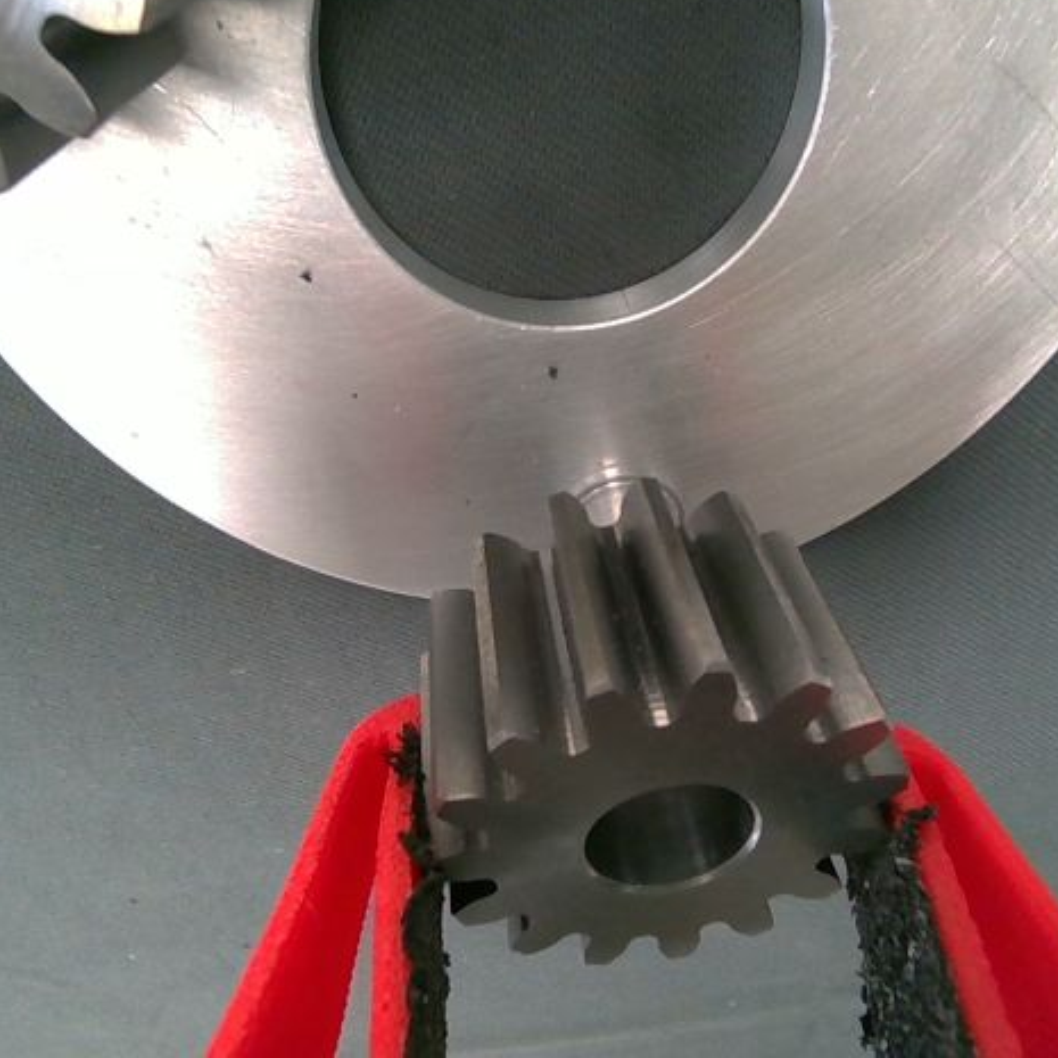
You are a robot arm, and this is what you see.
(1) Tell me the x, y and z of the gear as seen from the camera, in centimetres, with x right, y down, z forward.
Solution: (0.8, 1.7, 6.8)
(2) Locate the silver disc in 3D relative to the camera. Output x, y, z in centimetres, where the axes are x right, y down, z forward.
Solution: (-3.8, -2.5, 9.2)
